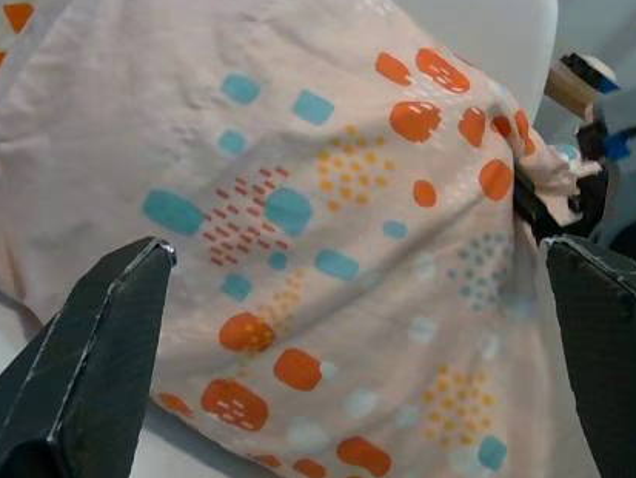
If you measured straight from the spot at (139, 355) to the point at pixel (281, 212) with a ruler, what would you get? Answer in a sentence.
I get 30.4cm.
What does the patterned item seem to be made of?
It seems to be made of thin fabric.
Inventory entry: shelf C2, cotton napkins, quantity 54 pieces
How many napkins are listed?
The entry lists 54 pieces.
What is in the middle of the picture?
A patterned cloth
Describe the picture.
A pale pink cloth with orange, blue, yellow and white shapes lies over a white surface, with dark gripper fingers at either side.
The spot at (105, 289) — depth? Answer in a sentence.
The depth is 9.0cm.
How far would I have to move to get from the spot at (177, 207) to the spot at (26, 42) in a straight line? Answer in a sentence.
It's about 17.5cm.
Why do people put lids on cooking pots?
A lid keeps heat and steam in so food cooks faster.
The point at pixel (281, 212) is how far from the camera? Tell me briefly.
About 39.6cm from the camera.
